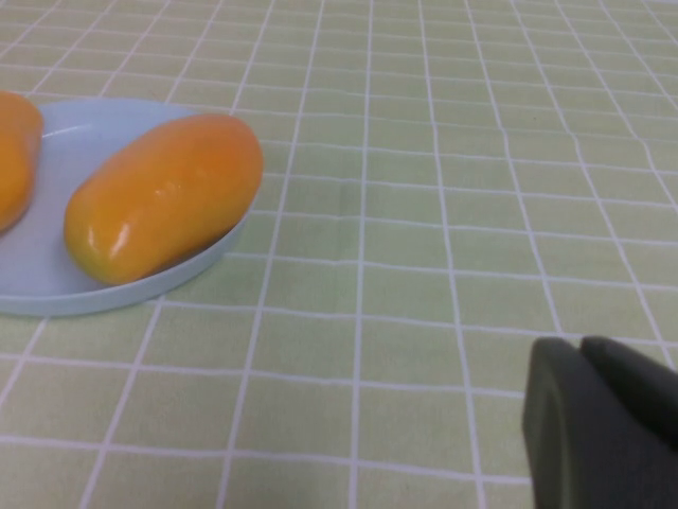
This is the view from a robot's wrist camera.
Someone sees this photo reflected in a mirror. Which half, left or right, should they look at to find the mango near (171, 193)?
right

Which side of the photo is the mango near (171, 193) on, left or right?
left

Hit the white plate near (40, 281) from its right side, as seen in the image: would it move toward the picture's middle?
no

Swinging the camera left or right: which one points it more away from the white plate near (40, 281)?
right

